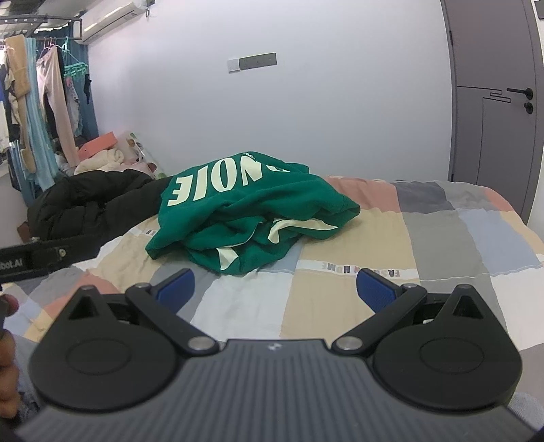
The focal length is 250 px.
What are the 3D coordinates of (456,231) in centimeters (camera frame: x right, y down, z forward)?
(38.7, 3.7, 44.8)

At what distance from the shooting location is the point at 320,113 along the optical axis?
1523 millimetres

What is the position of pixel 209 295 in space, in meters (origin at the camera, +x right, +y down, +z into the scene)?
(-0.123, 0.145, 0.422)

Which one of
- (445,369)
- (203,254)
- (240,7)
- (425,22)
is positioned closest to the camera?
(445,369)

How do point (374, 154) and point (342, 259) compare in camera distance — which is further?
point (374, 154)

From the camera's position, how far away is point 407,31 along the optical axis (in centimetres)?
108.8

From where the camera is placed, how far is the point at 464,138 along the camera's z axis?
1087 millimetres

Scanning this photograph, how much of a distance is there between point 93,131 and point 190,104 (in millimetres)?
1204

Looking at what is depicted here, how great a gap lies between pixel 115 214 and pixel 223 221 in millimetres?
395

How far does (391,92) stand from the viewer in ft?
4.31

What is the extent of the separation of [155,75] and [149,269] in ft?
6.08

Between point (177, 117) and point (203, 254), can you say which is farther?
point (177, 117)

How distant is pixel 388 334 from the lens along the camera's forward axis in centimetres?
6.2

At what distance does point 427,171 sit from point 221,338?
5.326 ft

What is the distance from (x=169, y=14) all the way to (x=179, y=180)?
1.74 meters

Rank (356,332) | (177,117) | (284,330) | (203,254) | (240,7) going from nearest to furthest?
(356,332)
(284,330)
(203,254)
(240,7)
(177,117)

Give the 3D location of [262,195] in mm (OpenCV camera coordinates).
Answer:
(-30, -36, 493)

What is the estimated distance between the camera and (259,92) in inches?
61.41

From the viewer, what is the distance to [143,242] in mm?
582

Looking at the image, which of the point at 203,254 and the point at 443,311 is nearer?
the point at 443,311

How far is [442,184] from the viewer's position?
2.059 feet

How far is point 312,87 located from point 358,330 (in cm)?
163.9

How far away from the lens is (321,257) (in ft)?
1.55
